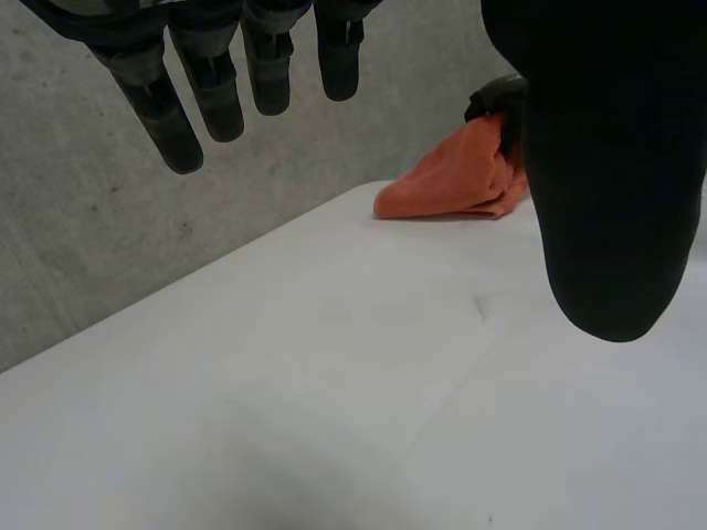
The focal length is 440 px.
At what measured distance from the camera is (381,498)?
0.25 m

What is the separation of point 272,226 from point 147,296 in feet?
0.86

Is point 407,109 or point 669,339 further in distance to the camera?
point 407,109

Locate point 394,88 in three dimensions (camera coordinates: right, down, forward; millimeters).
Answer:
(98, -436, 1046)

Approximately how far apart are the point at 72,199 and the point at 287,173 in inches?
14.77

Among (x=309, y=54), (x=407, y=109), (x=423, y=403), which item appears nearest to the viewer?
(x=423, y=403)

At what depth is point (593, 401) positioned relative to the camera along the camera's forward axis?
272 millimetres

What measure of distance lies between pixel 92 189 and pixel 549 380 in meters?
0.62

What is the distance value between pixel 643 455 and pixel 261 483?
22.4 cm

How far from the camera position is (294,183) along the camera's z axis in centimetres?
86.4

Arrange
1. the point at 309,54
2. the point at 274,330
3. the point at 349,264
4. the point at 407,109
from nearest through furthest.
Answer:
the point at 274,330 < the point at 349,264 < the point at 309,54 < the point at 407,109

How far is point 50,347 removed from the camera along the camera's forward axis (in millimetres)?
594

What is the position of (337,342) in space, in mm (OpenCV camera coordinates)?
(-16, 70, 408)

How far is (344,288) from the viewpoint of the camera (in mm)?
512

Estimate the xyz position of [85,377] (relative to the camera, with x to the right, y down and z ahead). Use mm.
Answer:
(-300, 121, 480)

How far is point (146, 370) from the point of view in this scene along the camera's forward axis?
0.46 metres

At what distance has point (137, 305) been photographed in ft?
2.15

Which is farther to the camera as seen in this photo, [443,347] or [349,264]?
[349,264]

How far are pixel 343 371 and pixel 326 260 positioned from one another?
0.26m

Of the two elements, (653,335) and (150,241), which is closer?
(653,335)

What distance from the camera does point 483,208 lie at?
0.61 meters

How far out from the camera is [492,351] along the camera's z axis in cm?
34.0

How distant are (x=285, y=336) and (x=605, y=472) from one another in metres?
0.30
